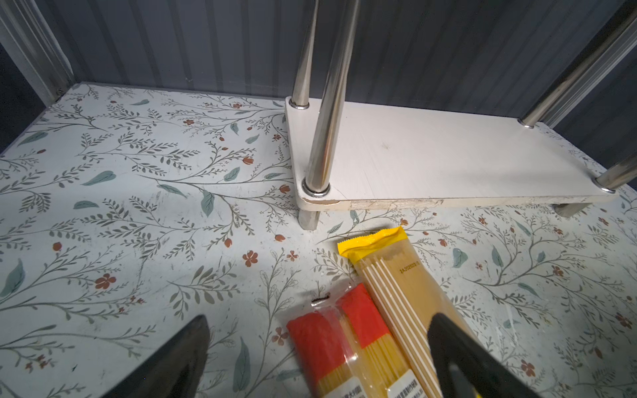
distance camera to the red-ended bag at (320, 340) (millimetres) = 181
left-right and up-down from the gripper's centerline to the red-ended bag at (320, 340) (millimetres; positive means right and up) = +3, -89
